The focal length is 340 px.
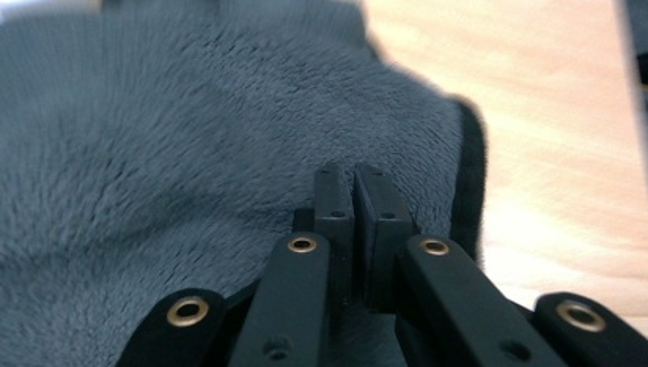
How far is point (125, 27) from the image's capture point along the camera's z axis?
0.509ft

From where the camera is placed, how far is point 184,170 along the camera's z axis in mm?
123

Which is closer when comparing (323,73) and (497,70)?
(323,73)

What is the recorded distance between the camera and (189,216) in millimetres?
117

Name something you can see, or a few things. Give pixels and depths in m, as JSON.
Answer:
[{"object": "grey cloth", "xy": [183, 150], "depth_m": 0.127}]

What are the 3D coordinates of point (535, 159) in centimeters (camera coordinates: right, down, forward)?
(10.6, -1.2, 17.2)

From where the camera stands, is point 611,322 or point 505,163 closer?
point 611,322

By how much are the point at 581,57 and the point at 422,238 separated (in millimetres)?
209

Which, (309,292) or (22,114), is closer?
(309,292)

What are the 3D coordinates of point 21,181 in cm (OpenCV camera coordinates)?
(-10.1, -0.1, 11.2)

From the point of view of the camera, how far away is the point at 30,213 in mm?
108

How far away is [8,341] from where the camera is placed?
0.310ft

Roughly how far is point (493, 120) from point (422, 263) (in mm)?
141

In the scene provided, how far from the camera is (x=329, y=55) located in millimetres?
160

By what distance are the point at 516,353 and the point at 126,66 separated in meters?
0.166

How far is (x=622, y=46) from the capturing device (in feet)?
0.711

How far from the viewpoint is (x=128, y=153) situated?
0.123 metres

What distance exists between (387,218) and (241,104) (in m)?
0.088
